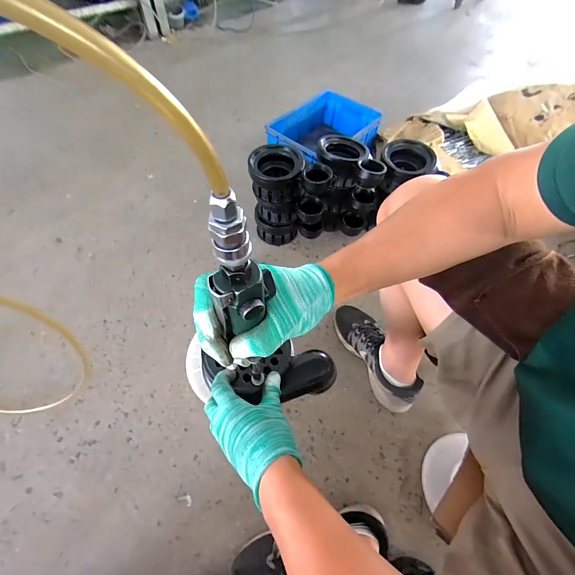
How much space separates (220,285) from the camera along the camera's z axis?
20.8 centimetres

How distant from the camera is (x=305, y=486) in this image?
27.3cm

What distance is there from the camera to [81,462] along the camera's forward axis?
61.2 centimetres

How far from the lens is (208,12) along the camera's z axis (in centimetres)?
172.9

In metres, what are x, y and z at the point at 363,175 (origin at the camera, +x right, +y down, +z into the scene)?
(0.189, -0.280, 0.719)

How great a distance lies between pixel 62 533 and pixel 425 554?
0.695m

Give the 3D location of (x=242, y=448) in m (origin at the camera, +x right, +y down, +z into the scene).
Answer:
(-0.051, 0.184, 0.330)

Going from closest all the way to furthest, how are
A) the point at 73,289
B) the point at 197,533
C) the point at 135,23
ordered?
the point at 197,533 → the point at 73,289 → the point at 135,23

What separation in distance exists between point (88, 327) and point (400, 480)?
84.1 centimetres

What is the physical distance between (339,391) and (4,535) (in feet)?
2.342

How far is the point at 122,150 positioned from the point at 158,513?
1.196 meters

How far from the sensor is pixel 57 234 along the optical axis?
0.922 meters

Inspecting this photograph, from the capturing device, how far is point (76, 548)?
21.35 inches

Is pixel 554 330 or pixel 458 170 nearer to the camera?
pixel 554 330

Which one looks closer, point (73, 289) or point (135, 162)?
point (73, 289)

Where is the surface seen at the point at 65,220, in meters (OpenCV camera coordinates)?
(-0.732, -0.223, 0.956)

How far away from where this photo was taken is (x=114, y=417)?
0.659 metres

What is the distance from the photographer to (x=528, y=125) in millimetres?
1037

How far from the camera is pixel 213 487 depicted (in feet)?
1.983

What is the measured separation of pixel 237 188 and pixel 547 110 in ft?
3.688

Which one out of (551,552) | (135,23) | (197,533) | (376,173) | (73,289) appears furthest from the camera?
(135,23)

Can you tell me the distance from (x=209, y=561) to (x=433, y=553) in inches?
16.89
